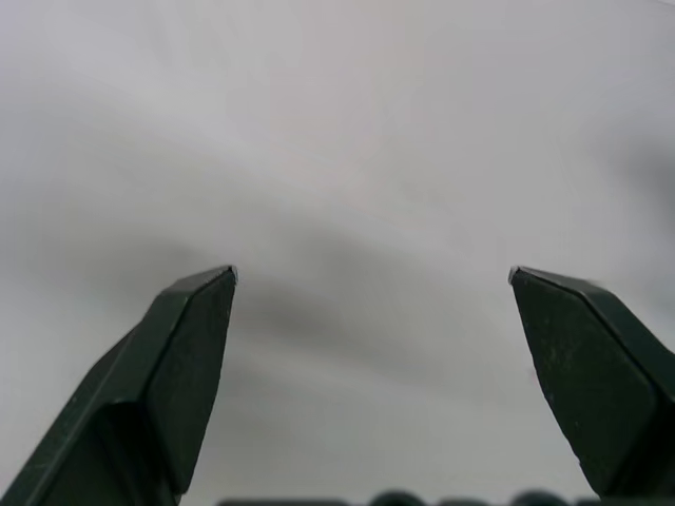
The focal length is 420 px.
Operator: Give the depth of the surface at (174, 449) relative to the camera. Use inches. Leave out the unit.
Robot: 2.5
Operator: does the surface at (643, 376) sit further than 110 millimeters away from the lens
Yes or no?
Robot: No.
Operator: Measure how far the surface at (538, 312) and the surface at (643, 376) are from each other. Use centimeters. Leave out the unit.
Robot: 2.9
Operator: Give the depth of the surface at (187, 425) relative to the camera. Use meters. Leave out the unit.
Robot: 0.069
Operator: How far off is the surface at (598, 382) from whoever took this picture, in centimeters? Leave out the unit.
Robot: 6.8
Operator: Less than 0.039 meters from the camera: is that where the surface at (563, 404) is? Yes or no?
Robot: No.
